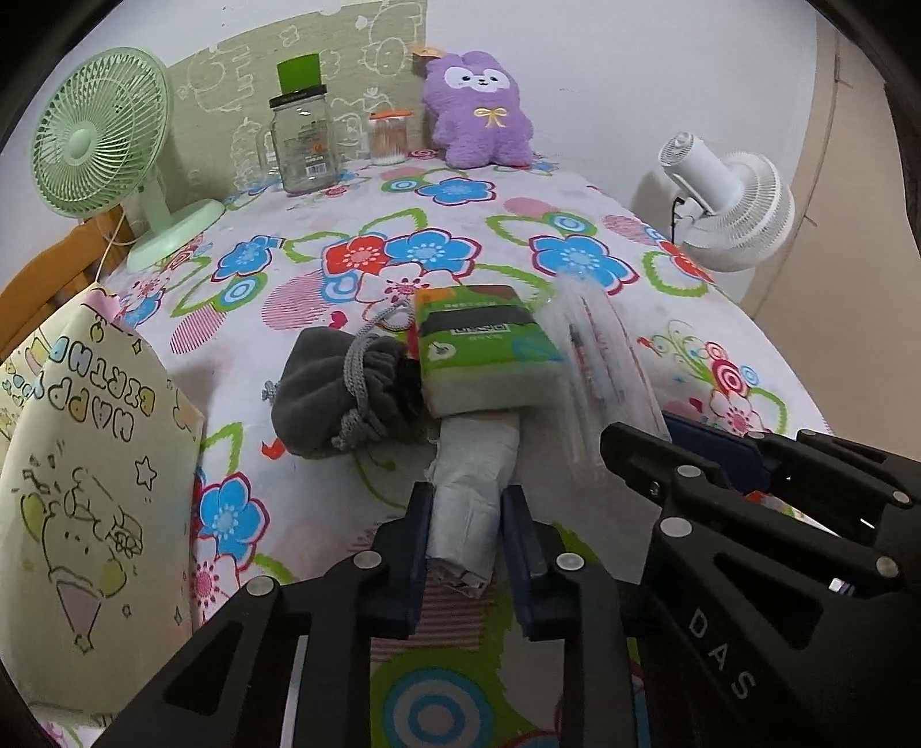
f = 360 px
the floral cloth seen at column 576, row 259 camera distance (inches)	9.3
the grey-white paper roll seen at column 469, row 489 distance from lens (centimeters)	11.2
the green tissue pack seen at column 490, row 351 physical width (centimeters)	5.2
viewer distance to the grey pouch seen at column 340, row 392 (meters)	0.122
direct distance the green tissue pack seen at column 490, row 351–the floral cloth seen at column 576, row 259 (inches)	6.2
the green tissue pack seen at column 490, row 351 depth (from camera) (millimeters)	129
